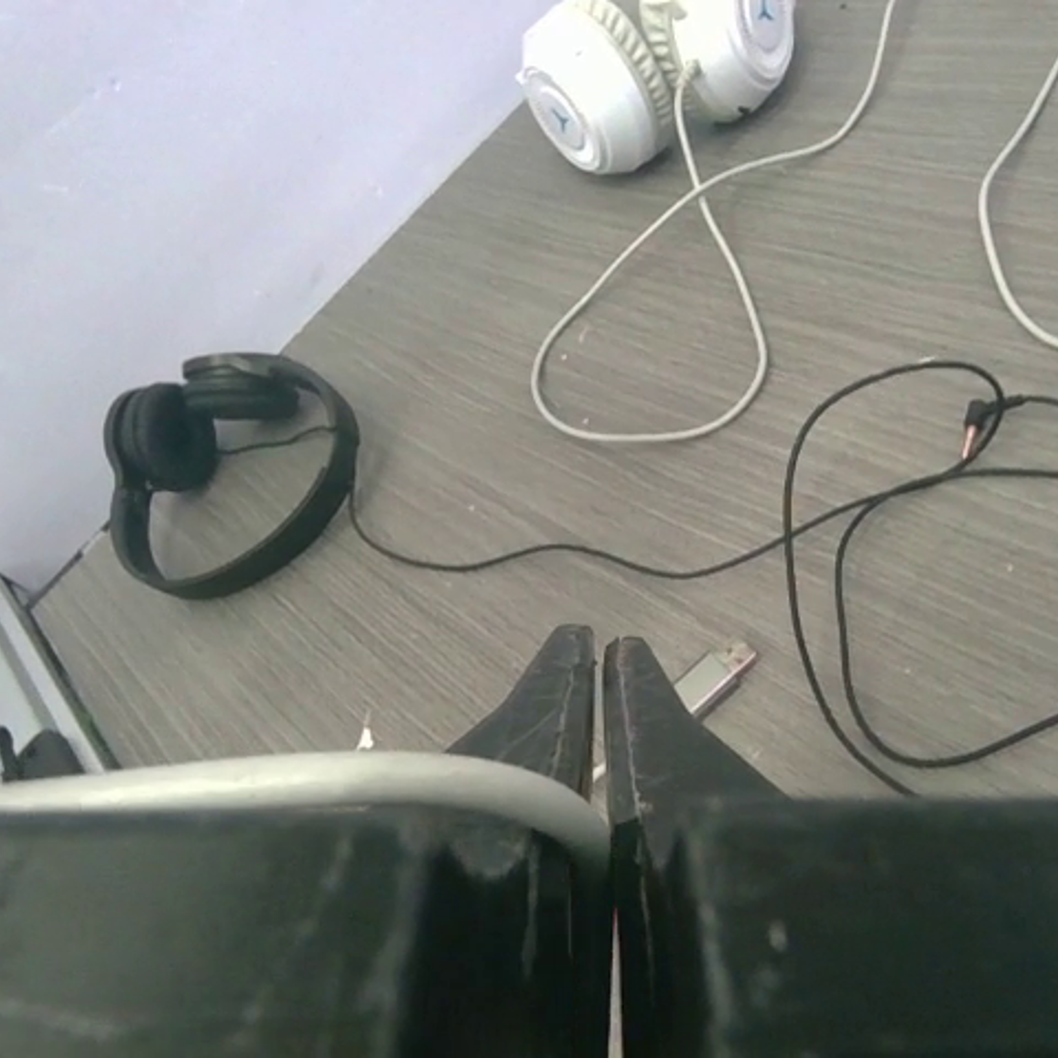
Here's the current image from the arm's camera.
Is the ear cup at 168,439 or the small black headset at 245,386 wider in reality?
small black headset
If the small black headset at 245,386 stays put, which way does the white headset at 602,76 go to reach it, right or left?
left
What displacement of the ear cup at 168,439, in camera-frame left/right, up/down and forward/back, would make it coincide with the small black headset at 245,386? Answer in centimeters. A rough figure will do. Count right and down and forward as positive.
5, -3, -1
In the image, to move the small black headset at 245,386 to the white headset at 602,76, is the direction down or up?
up
